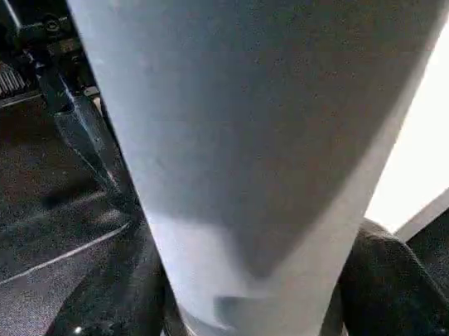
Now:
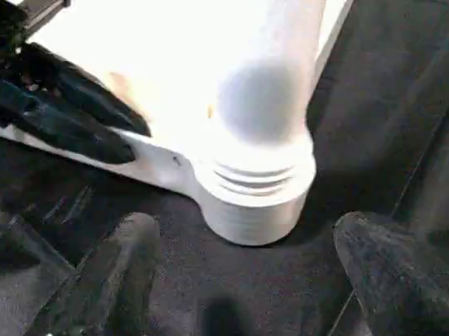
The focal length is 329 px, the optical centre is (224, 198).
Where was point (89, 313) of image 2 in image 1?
on the gripper
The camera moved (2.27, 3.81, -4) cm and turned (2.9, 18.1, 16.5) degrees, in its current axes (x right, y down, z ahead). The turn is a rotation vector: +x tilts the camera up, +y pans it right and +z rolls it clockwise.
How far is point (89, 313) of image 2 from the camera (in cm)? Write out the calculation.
Match in image 1: it moves with the camera, so can't triangulate
Depth ≈ 5.8 cm
